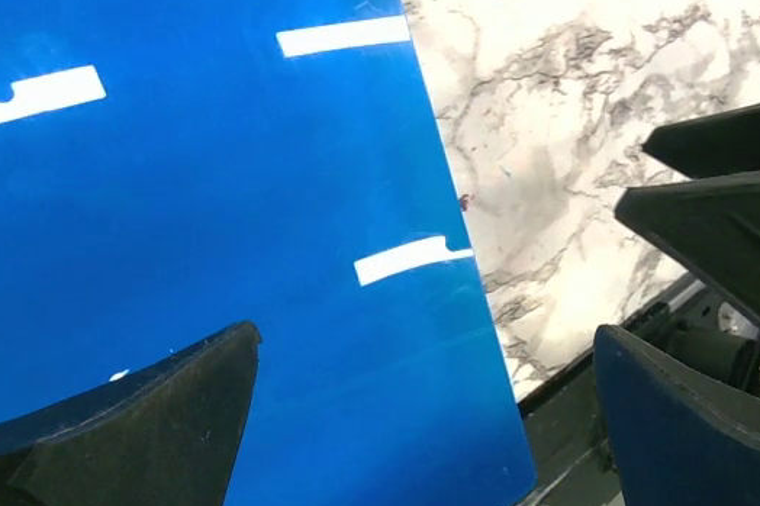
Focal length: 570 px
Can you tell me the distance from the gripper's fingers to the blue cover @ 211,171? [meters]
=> 0.129
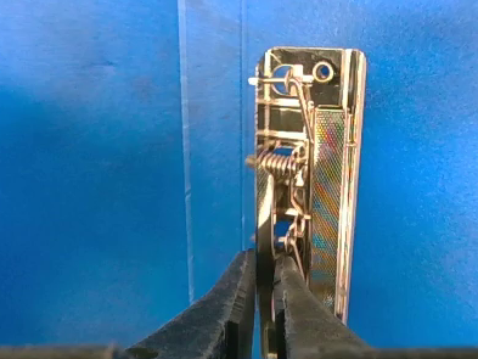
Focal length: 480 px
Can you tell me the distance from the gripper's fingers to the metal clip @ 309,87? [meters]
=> 0.056
